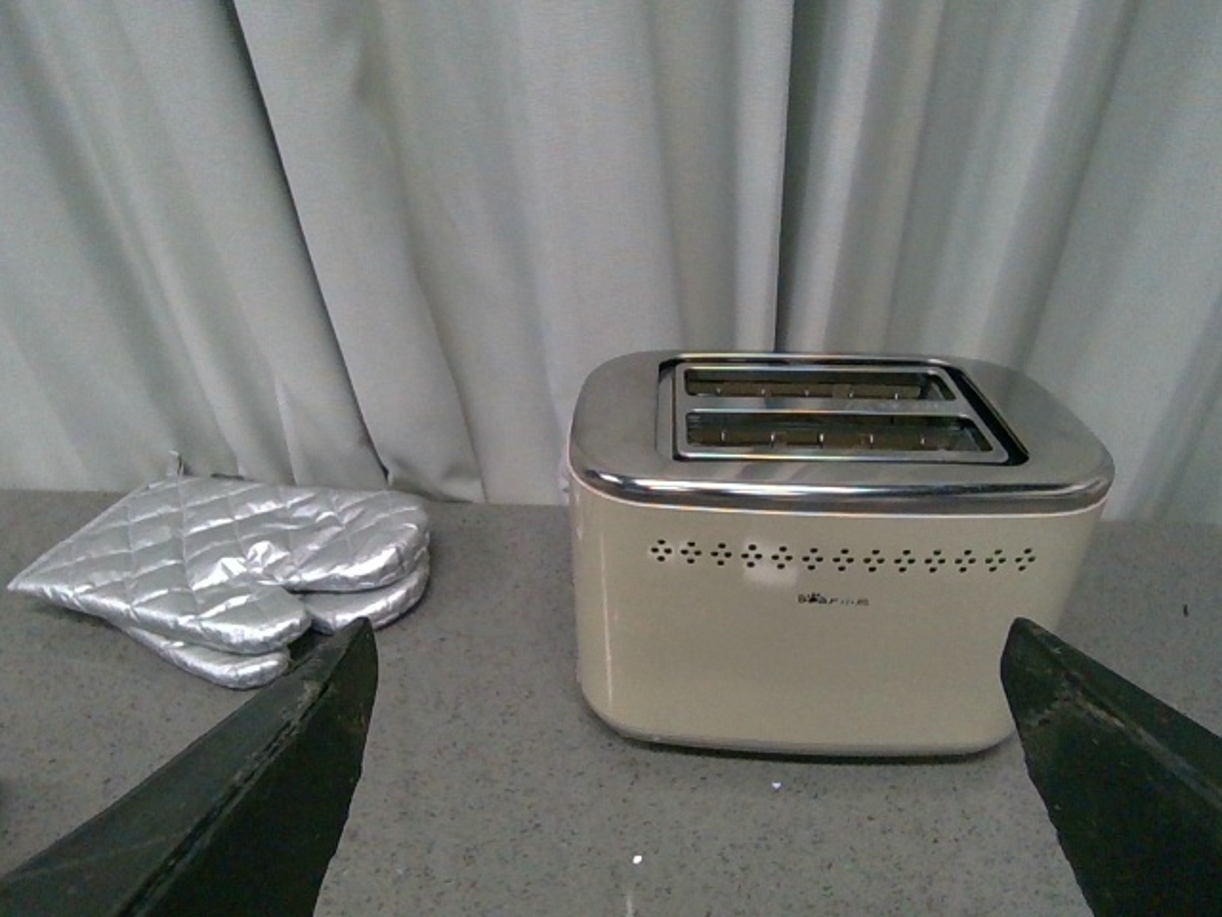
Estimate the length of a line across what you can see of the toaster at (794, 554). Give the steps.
Physical size: about 22.7 cm
Endpoints: (574, 548), (1082, 562)
Size in the image = sqrt((1082 - 574)^2 + (562 - 548)^2) = 508 px
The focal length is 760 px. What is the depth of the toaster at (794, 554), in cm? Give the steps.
Distance from the camera = focal length * physical size / size in the image = 760 * 22.7 / 508 = 34.0 cm
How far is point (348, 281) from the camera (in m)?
0.53
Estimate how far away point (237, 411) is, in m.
0.61
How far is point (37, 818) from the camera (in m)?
0.39
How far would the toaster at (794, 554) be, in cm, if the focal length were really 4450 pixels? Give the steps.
Distance from the camera = focal length * physical size / size in the image = 4450 * 22.7 / 508 = 198.8 cm
